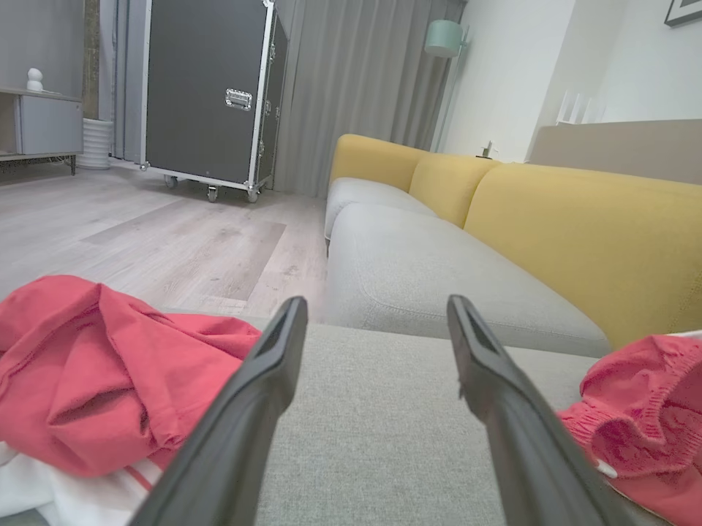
1. Please tell me the depth of the yellow backrest at column 638, row 242 as seen from the camera. Say it as you would aloud.
seventy-three centimetres
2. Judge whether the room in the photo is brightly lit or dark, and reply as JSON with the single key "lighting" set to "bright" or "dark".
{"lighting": "bright"}
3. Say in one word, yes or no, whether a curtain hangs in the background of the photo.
Yes
4. how far away is the point at column 42, row 152 from the camera in this shot
Say it as you would aloud.
two hundred ten centimetres
5. what is distance of the point at column 607, row 188 to the camera
Say it as you would aloud.
eighty-nine centimetres
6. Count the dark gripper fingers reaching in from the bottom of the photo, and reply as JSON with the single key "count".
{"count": 2}
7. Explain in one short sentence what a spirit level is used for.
A spirit level is used to check whether a surface is perfectly horizontal or vertical.
8. I need to know: is the black flight case at column 213, row 88 over 500 centimetres from the camera?
no
